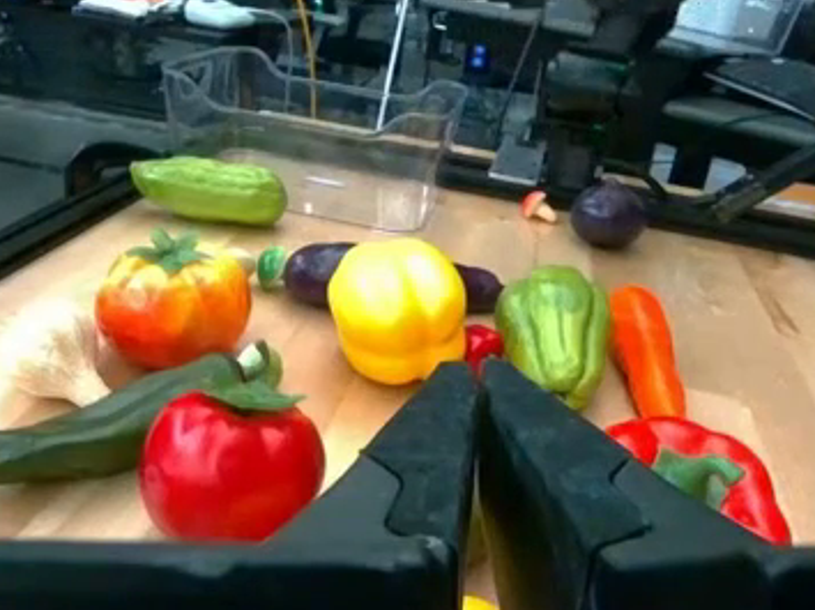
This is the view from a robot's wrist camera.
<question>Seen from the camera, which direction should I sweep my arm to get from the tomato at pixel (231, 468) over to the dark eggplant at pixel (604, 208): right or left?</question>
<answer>right</answer>
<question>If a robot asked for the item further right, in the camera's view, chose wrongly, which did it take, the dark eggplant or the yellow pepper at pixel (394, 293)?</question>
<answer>the yellow pepper</answer>
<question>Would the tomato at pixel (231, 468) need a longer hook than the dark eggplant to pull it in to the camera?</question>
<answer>no</answer>
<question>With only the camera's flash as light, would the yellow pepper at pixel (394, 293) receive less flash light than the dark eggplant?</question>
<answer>no</answer>
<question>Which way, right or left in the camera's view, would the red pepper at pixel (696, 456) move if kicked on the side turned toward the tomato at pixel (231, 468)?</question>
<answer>right</answer>
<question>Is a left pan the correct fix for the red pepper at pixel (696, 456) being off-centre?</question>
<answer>no</answer>
